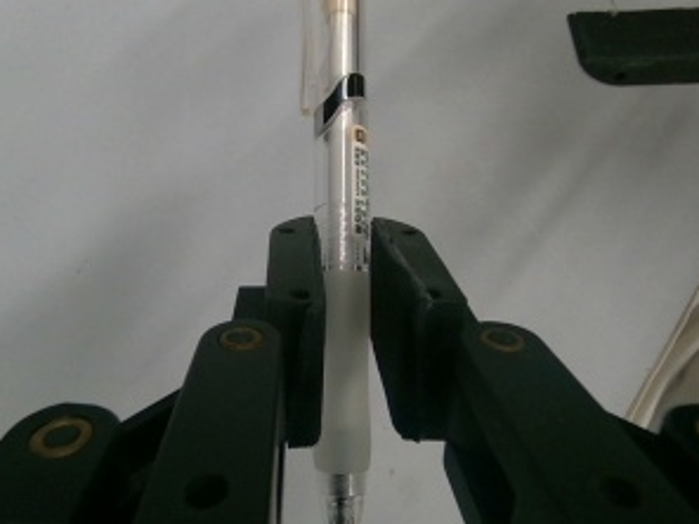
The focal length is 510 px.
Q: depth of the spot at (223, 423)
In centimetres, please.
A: 5.7
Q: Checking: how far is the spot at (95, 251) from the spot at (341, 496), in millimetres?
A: 102
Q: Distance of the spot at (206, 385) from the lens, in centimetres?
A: 6.3
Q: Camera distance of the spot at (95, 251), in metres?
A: 0.148
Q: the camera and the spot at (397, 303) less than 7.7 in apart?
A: Yes
